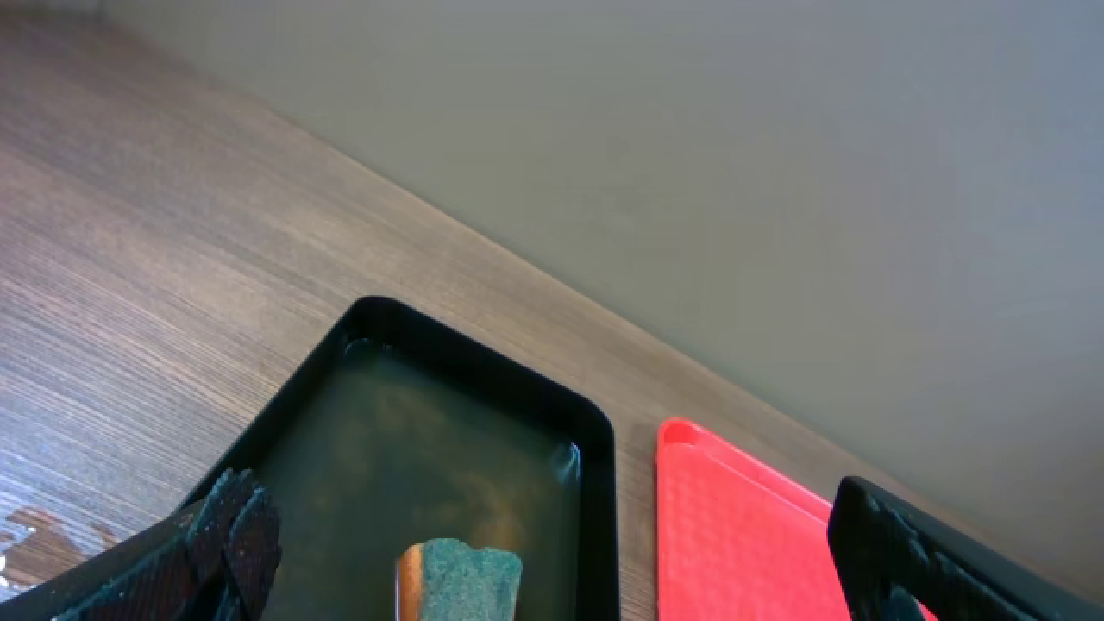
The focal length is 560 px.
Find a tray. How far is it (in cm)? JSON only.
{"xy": [416, 442], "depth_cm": 32.0}
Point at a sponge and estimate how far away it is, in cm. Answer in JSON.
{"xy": [457, 580], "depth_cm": 23.6}
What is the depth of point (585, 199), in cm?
59.4
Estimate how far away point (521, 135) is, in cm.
57.3
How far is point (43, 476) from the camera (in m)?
0.212
